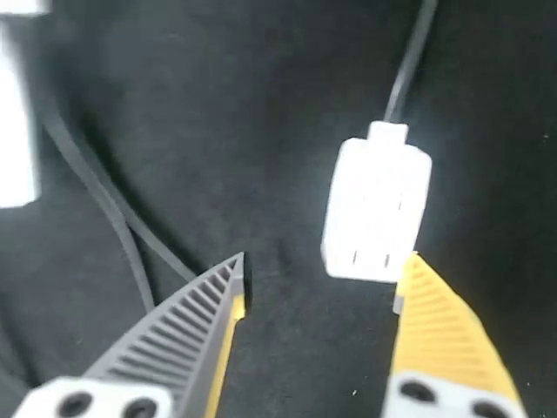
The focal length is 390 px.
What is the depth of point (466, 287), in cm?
17.0
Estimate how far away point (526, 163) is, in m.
0.148
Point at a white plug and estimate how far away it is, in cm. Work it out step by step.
Location: (379, 185)
Opposite edges: (364, 279), (390, 123)
Apparent size = sqrt((390 - 364)^2 + (279 - 123)^2) = 158 px
Physical size ≈ 5.3 cm
Depth = focal length * physical size / apparent size = 390 * 5.3 / 158 = 13.1 cm
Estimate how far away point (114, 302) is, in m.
0.175
